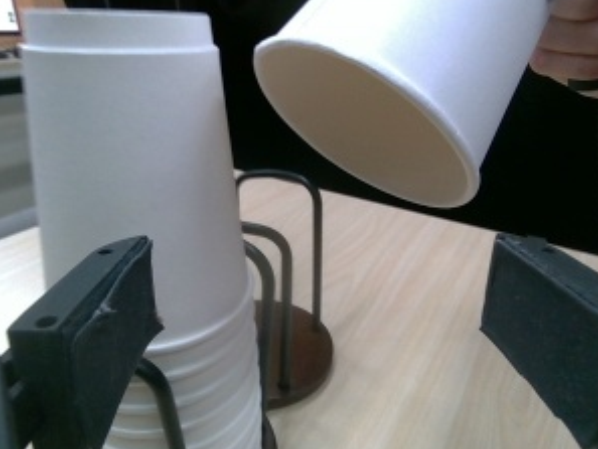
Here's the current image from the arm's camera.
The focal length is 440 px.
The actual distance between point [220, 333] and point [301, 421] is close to 0.141 m.
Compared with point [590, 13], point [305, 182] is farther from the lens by 0.101 m.
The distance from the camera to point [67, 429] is 0.067 m.
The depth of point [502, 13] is 0.130 m.
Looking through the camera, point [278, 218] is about 0.555 m away.
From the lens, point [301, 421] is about 0.277 m away.
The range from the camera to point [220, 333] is 0.169 m.
